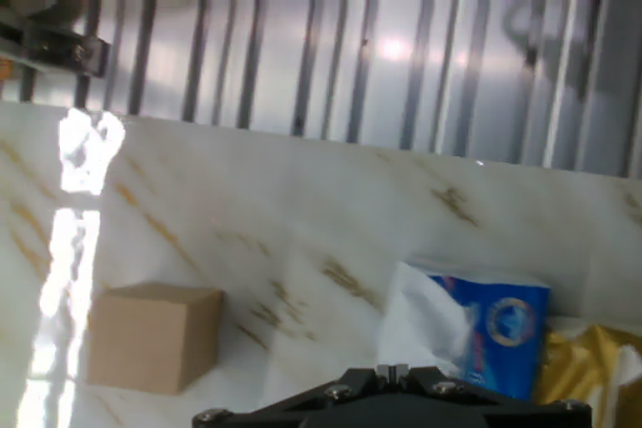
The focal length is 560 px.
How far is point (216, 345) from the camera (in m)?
0.402
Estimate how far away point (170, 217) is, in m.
0.405
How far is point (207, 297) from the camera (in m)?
0.377
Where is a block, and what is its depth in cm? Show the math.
Pixel: (153, 322)
Opposite edges: (89, 331), (217, 344)
Size in pixels = sqrt((217 - 89)^2 + (344 - 331)^2) = 129 px
Physical size ≈ 8.3 cm
Distance from the camera = focal length * physical size / size in pixels = 560 * 8.3 / 129 = 36.0 cm
